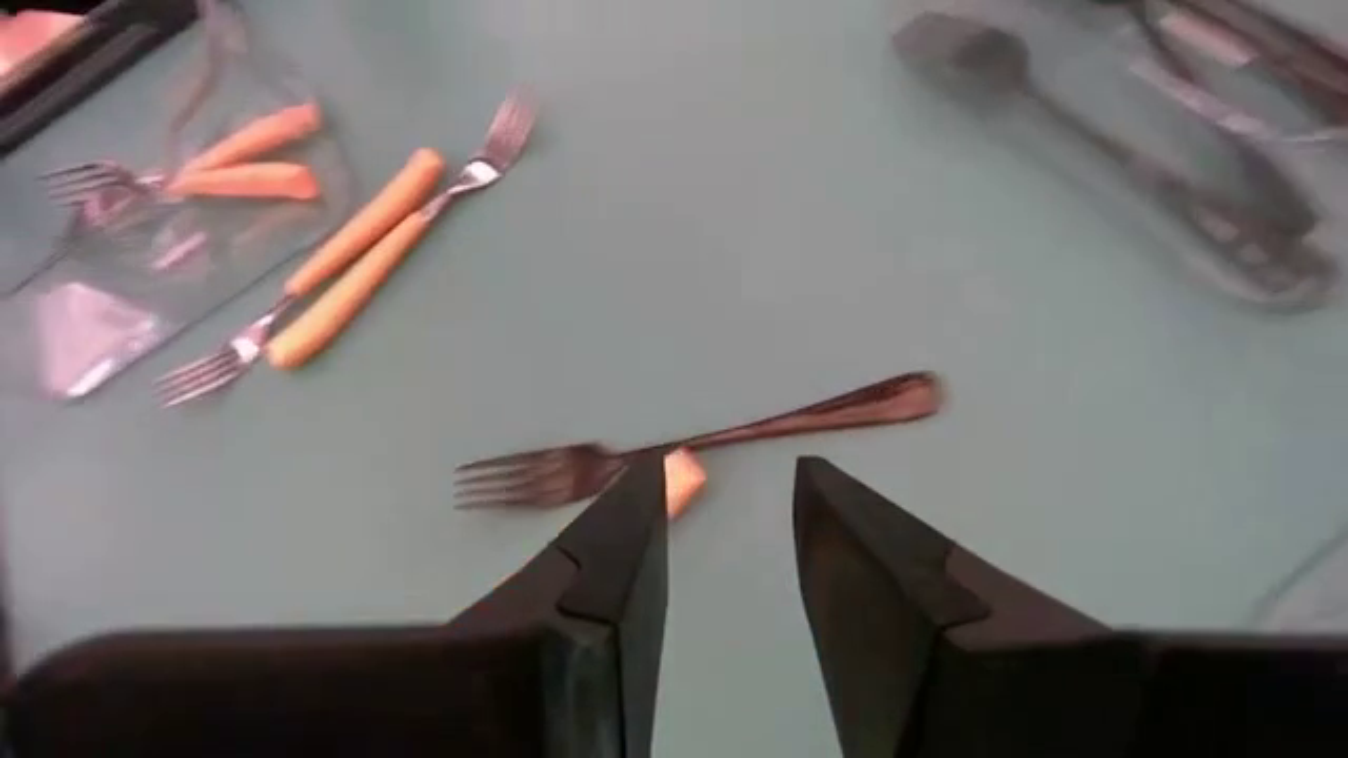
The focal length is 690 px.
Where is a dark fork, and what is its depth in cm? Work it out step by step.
Pixel: (550, 476)
Edges: (458, 495), (943, 396)
Span in pixels = √((943 - 458)² + (495 - 396)²) = 495 px
Actual span ≈ 22.1 cm
Distance from the camera = focal length × actual span / span in pixels = 690 × 22.1 / 495 = 30.8 cm
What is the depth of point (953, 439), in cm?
26.8
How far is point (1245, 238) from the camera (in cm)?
25.9
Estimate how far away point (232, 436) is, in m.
0.38
